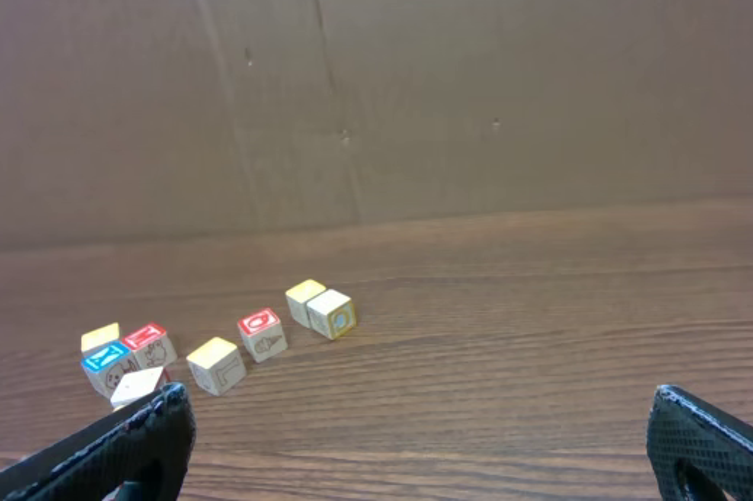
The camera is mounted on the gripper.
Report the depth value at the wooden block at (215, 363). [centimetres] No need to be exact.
37 centimetres
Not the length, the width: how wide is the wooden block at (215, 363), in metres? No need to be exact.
0.04 metres
